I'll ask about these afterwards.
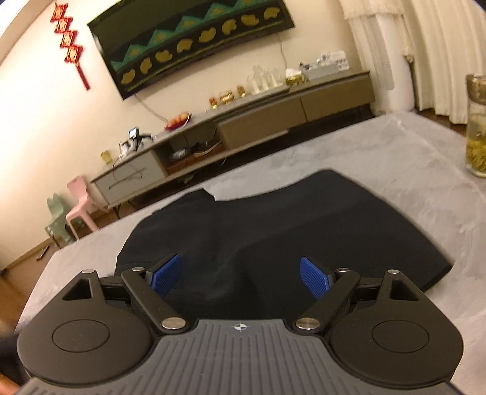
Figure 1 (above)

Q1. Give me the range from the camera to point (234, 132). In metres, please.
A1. 1.44 m.

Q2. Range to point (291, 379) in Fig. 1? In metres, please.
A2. 0.04 m.

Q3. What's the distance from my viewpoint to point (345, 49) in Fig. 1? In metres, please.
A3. 1.42 m.

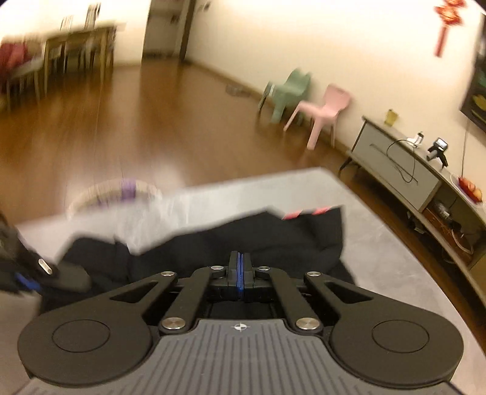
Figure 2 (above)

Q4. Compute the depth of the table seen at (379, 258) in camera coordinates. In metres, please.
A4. 0.28 m.

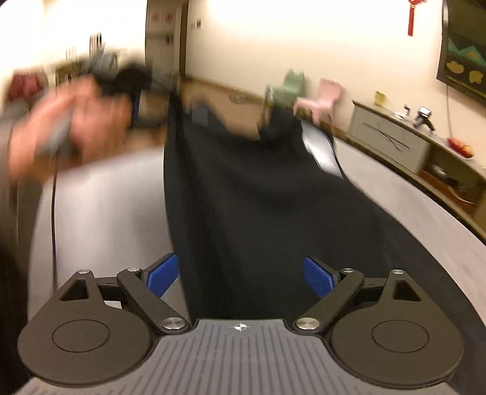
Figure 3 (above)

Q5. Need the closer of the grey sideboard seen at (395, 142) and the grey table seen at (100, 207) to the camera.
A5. The grey table.

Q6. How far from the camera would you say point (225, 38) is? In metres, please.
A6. 2.85 m.

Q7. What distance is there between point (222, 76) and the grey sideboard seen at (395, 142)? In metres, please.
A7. 2.98 m.

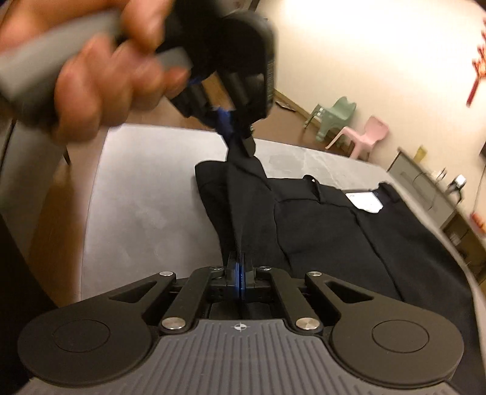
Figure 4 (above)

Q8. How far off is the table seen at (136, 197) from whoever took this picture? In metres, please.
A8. 0.19 m.

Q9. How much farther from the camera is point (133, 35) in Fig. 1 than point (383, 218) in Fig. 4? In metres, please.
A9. 0.87 m.

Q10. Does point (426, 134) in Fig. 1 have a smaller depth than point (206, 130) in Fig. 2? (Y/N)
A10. Y.

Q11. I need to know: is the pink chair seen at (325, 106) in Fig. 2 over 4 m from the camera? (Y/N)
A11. N.

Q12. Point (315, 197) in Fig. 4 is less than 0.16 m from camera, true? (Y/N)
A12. N.

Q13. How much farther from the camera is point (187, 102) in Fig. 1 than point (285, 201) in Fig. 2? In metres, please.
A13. 1.29 m.

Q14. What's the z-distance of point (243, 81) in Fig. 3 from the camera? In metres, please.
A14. 2.87 m.

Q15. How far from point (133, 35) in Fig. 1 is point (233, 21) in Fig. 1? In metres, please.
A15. 0.74 m.

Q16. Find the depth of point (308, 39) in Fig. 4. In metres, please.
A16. 2.47 m.

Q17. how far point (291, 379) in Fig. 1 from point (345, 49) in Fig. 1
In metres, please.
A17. 2.10 m.

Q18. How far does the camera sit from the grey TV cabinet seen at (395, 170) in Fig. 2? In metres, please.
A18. 1.10 m.

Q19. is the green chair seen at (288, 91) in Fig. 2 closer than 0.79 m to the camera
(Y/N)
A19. N.

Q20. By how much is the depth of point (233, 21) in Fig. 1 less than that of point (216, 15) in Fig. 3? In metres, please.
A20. 1.58 m.

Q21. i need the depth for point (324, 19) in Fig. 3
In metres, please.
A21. 1.51 m.

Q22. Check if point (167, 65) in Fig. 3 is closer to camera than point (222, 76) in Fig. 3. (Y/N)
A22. N.

